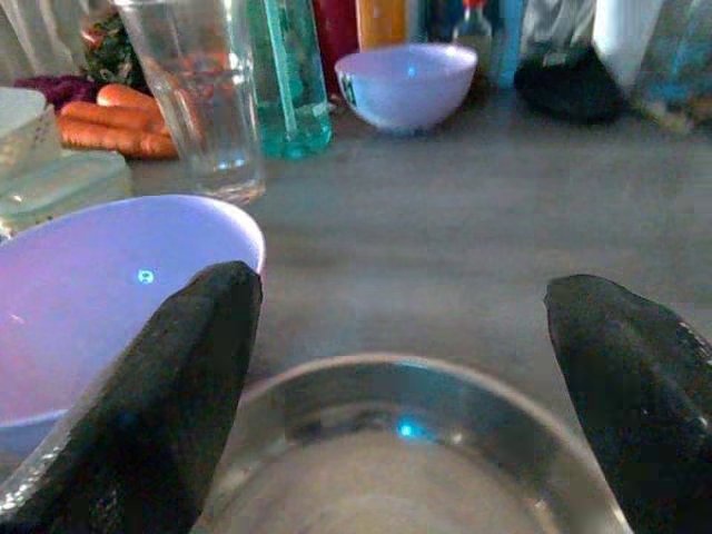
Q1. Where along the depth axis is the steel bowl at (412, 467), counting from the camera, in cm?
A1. roughly 16.2 centimeters

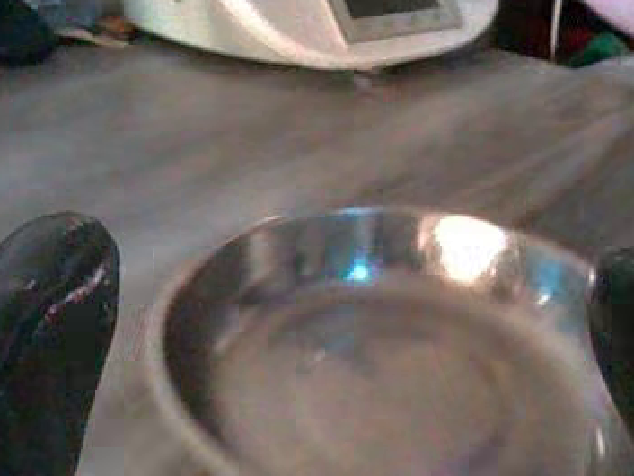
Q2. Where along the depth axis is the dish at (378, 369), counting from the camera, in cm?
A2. roughly 24.8 centimeters

